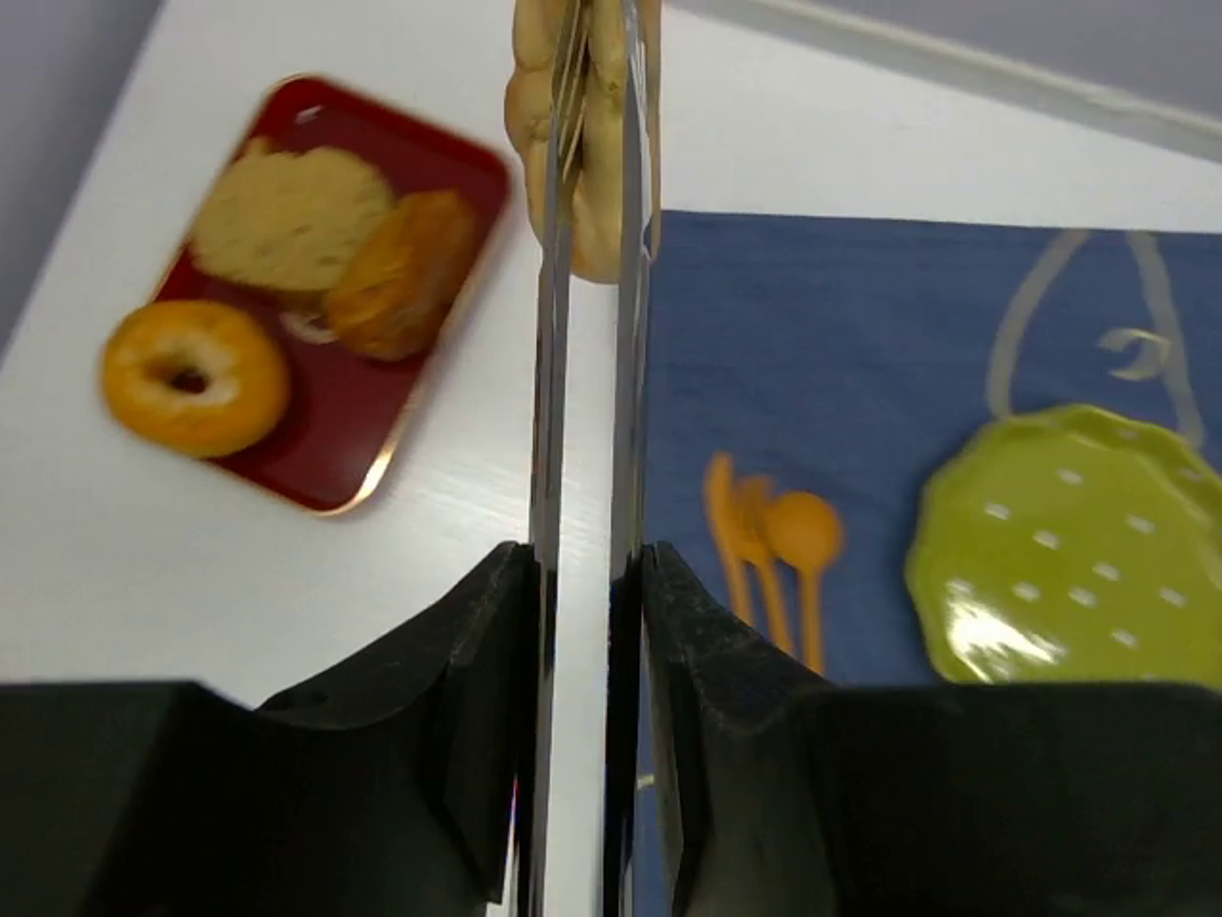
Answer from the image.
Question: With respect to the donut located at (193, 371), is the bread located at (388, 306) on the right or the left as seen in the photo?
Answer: right

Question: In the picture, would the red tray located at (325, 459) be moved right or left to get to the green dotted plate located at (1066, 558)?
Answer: right

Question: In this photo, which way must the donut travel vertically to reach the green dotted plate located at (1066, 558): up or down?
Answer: down

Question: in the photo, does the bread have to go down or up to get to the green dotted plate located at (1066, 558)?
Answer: down

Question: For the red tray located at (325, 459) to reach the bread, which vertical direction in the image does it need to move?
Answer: up

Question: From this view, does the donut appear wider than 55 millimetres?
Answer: Yes.

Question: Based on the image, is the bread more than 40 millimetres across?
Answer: Yes.

